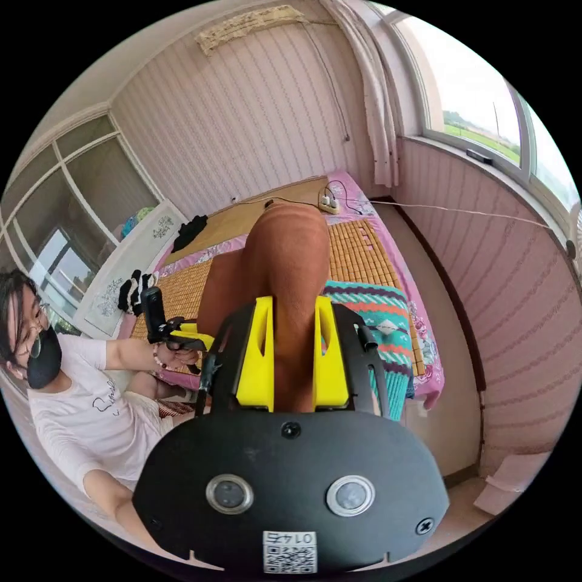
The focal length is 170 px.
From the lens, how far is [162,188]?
5.662 ft

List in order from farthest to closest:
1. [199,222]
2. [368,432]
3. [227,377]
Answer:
[199,222], [227,377], [368,432]

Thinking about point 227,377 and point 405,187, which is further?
point 405,187

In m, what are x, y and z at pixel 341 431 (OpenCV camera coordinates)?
(0.015, 0.042, 0.043)

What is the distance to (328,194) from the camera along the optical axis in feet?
4.246

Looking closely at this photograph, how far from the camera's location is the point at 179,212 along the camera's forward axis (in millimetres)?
2056

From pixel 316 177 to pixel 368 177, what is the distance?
0.664 m

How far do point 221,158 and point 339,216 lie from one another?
1.691 m

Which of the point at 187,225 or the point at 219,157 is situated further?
the point at 187,225

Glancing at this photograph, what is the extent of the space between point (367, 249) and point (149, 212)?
2575 mm

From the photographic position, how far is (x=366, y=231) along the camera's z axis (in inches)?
34.54

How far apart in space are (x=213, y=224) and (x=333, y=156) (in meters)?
1.628

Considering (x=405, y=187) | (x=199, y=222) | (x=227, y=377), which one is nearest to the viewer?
(x=227, y=377)

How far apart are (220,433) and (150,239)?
2509 millimetres

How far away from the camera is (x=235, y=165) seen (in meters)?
1.632

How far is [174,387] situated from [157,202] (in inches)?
98.90

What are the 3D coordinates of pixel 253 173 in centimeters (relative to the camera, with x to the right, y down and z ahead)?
(-47.4, -151.3, 172.9)

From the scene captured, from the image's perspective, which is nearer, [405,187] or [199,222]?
[405,187]

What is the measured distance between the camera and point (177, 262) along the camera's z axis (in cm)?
156.9

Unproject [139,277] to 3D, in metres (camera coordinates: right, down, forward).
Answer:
(-1.499, -0.202, 1.267)

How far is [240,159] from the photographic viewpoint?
1.567 metres

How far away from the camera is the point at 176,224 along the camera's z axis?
6.554 feet

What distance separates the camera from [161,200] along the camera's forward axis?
5.986 ft
